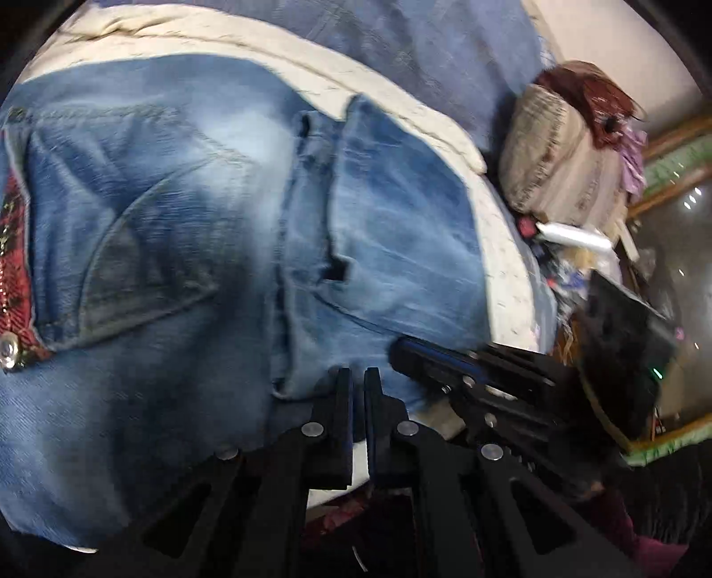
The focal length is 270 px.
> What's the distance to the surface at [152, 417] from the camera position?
It's about 0.064 m away.
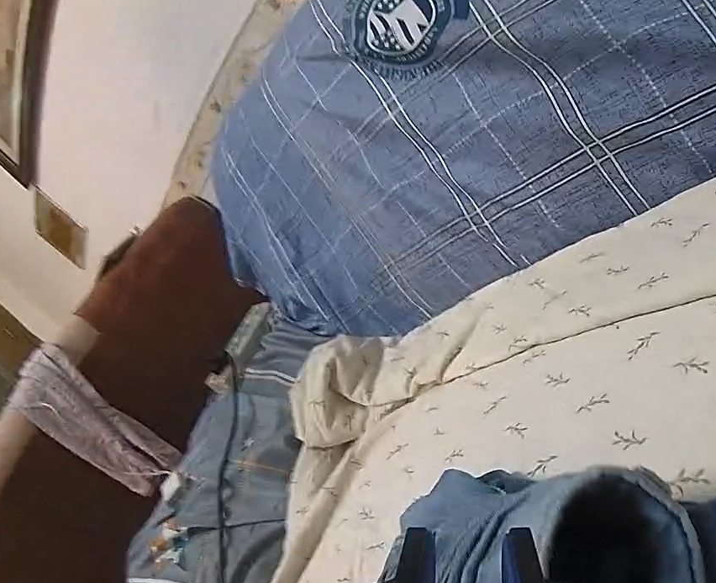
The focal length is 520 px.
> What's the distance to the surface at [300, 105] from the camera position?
It's about 0.631 m away.
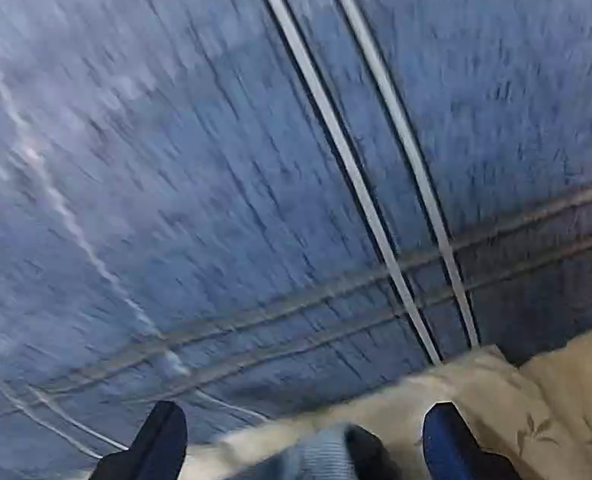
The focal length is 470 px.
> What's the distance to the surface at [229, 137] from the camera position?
It's about 0.105 m away.
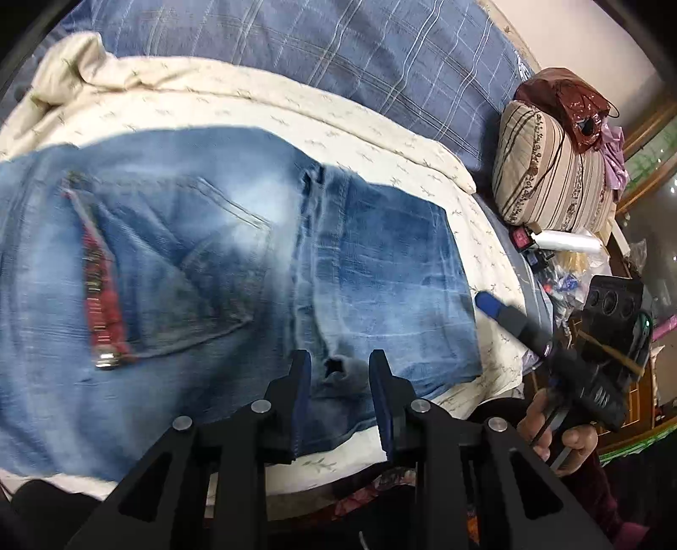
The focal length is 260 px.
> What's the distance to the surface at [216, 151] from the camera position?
It's about 0.142 m away.
